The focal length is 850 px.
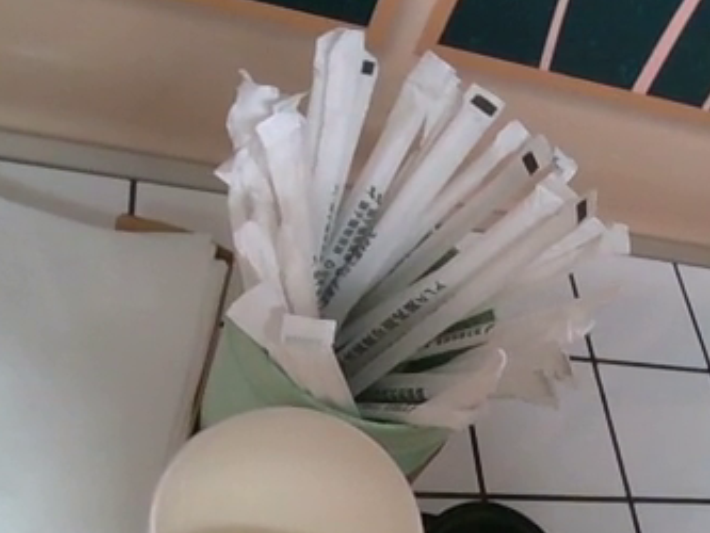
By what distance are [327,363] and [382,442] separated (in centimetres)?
4.5

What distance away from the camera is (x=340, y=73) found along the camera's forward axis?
31.0 centimetres

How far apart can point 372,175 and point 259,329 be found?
106 mm

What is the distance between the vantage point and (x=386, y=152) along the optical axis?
328 millimetres

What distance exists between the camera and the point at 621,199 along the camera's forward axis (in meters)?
0.632

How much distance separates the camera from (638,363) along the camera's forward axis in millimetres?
566

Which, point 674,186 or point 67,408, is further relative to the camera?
point 674,186

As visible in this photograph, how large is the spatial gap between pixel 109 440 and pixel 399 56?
28.3 centimetres

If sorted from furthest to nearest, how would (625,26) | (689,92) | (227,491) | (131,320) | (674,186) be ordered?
(674,186), (689,92), (625,26), (131,320), (227,491)

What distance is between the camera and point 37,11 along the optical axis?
479 millimetres

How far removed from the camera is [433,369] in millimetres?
340

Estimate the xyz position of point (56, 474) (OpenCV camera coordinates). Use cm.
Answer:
(-12.7, 8.9, 36.3)

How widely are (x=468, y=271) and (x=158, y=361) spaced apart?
0.166 metres

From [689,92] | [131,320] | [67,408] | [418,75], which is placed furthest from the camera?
[689,92]

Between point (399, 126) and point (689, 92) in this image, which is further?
point (689, 92)

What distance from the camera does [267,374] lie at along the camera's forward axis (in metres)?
0.292

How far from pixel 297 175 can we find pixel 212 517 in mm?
116

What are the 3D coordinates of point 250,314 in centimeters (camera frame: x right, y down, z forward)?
(-3.0, 1.4, 24.5)

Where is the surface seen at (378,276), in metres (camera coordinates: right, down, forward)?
(0.010, 0.004, 0.347)

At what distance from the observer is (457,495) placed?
1.511 feet

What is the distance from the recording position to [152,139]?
0.549 m

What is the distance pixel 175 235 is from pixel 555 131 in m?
0.272

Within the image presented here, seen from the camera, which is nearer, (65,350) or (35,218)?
(65,350)
